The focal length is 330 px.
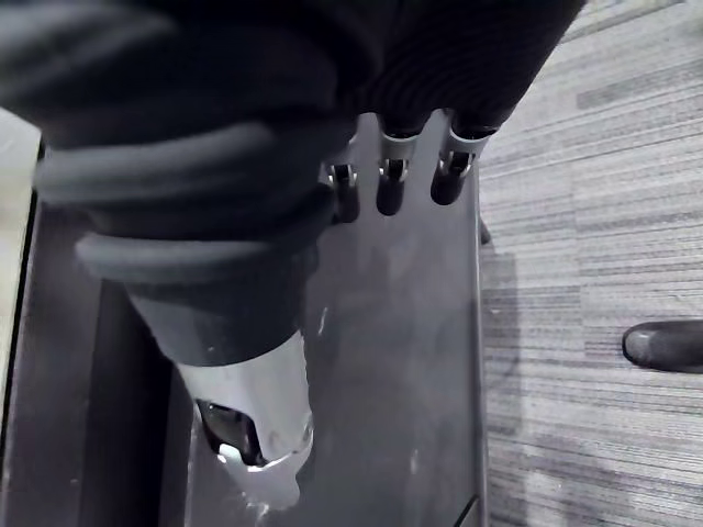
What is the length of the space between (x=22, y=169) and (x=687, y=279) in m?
0.683

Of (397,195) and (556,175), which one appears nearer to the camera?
(397,195)

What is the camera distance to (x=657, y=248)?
19.11 inches

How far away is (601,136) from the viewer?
21.55 inches

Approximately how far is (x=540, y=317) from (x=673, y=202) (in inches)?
9.76

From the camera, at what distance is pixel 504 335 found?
1.916 ft

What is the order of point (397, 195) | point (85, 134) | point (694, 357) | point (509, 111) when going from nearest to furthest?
point (85, 134)
point (509, 111)
point (397, 195)
point (694, 357)

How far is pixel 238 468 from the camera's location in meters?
0.071

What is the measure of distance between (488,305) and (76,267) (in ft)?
2.046

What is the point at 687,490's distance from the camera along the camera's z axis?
1.403ft

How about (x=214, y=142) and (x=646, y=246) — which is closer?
(x=214, y=142)

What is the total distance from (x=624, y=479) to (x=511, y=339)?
0.781 feet

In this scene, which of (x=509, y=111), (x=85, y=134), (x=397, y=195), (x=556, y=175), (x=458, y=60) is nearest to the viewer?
(x=85, y=134)

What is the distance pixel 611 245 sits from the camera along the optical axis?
0.518m

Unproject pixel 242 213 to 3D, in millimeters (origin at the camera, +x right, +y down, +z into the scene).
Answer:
(-14, -9, 48)

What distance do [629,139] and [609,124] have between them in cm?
4.2

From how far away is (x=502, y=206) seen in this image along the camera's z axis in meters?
0.619

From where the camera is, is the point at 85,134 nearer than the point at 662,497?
Yes

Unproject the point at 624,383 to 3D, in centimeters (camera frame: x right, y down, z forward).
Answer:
(41.5, 15.7, 48.4)

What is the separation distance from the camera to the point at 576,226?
1.799ft

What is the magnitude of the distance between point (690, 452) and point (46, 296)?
68.5 cm

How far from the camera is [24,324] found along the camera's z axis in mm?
79

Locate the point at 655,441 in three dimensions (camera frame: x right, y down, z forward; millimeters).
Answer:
(438, 231, 455)
